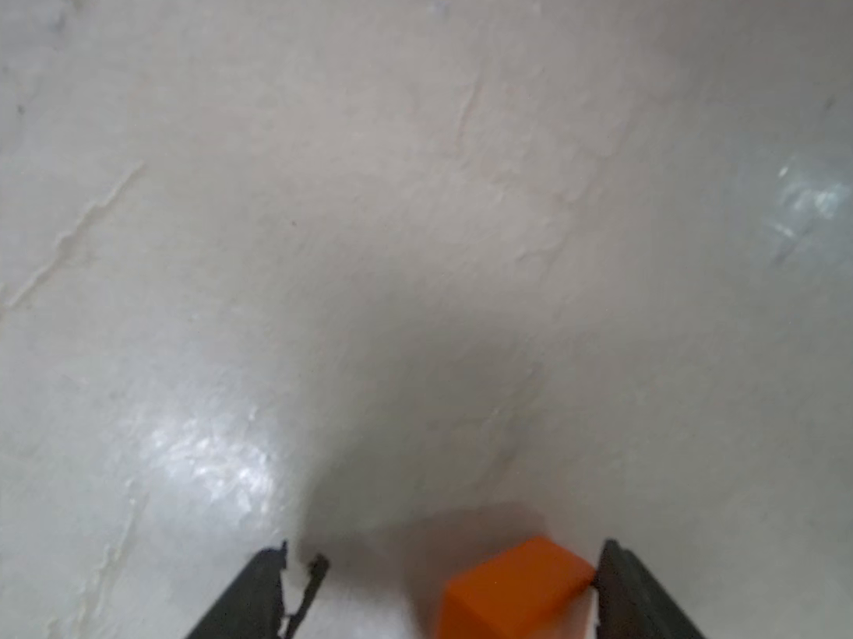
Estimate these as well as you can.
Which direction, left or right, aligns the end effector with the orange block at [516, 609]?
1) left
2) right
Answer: 2)
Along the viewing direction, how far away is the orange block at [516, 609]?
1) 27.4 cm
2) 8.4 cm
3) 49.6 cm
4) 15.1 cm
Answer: 2)
